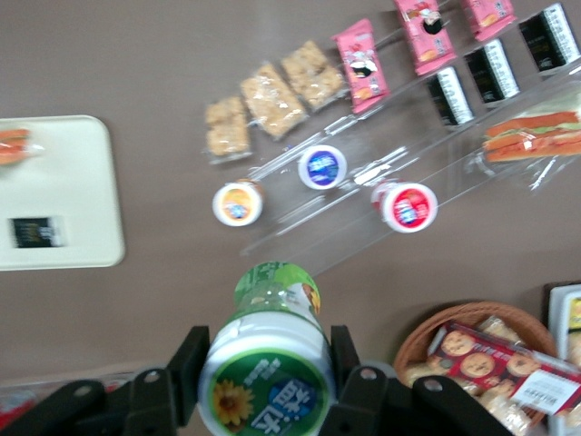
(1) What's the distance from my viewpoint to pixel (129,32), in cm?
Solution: 56.9 cm.
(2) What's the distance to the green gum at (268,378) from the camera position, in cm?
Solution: 12.9 cm.
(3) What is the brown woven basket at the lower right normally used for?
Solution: It is normally used for holding or serving items such as snacks.
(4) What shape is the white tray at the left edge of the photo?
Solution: It looks like a rectangle with rounded corners.
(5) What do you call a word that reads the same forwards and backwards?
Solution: A palindrome
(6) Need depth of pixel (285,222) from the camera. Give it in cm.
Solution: 62.4 cm.
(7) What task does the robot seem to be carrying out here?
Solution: Picking up and sorting packaged food items
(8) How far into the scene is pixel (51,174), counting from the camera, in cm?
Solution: 61.0 cm.
